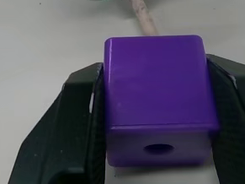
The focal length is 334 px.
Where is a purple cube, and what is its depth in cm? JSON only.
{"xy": [161, 96], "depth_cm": 8.3}
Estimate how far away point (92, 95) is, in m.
0.074
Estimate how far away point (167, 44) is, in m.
0.093
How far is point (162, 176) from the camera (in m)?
0.094
